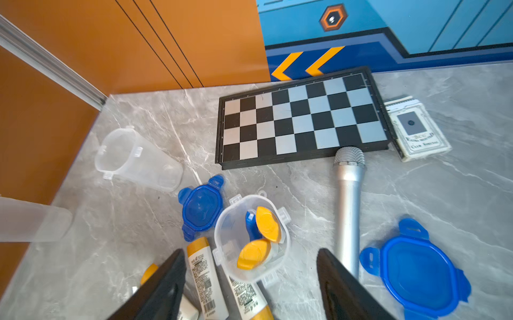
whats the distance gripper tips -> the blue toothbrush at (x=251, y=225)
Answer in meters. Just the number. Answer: 0.126
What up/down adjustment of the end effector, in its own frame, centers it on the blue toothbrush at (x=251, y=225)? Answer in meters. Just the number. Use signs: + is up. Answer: -0.080
